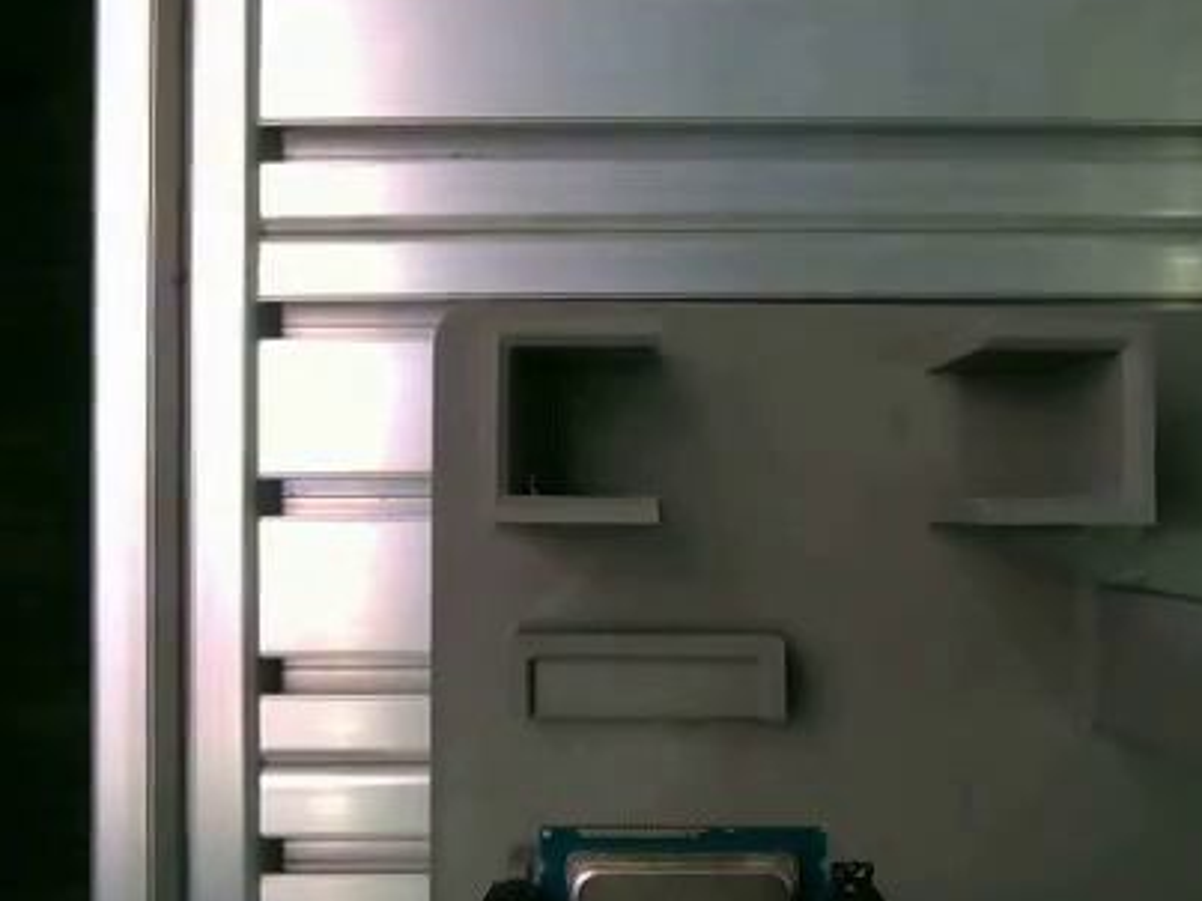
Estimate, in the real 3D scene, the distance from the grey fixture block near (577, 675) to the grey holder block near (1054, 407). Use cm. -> Going straight from the grey fixture block near (577, 675) to the grey holder block near (1054, 407) covers 11.6 cm.
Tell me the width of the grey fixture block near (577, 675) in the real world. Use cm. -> The breadth of the grey fixture block near (577, 675) is about 1.8 cm.
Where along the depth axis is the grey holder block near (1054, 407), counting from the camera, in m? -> The camera is separated from the grey holder block near (1054, 407) by 0.250 m.
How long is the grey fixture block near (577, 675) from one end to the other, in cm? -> At its longest, the grey fixture block near (577, 675) measures roughly 5.6 cm.
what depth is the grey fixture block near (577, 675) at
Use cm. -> Seen from the camera, the grey fixture block near (577, 675) lies at a depth of 24.9 cm.
